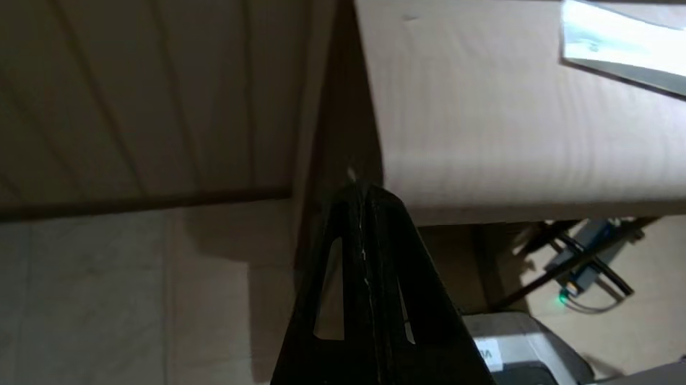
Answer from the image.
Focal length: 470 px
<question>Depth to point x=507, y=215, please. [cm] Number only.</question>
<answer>40.6</answer>
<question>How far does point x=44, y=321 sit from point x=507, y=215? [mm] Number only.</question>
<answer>1037</answer>
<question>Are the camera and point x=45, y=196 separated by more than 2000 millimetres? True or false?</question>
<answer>false</answer>
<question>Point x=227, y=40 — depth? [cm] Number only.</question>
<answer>74.1</answer>
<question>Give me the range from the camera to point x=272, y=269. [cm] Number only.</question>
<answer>112.4</answer>
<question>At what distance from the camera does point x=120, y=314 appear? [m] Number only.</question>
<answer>1.031</answer>
